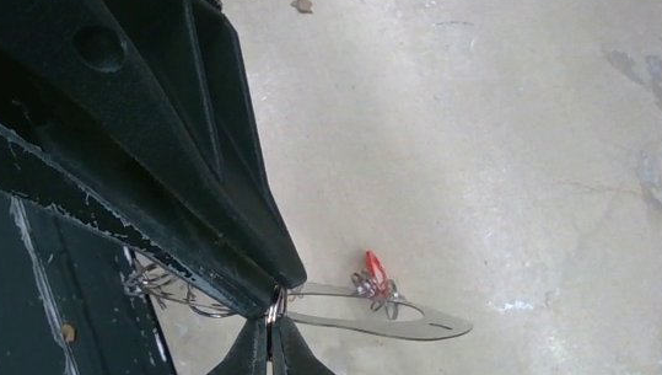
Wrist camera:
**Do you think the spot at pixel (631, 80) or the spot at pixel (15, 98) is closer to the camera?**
The spot at pixel (15, 98) is closer to the camera.

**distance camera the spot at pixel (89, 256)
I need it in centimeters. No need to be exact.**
I'd estimate 35 cm.

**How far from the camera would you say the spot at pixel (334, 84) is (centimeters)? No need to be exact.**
Estimated at 38 cm.

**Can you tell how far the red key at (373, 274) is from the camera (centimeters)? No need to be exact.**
The camera is 37 cm from the red key at (373, 274).

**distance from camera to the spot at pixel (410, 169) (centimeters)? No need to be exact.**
Maybe 38 cm.

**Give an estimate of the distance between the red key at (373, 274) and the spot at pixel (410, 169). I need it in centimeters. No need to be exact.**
Somewhere around 8 cm.

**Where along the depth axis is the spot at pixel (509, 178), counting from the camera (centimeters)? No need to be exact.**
I'd estimate 39 cm.

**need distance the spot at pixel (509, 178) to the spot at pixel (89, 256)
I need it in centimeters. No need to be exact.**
It comes to 30 cm.

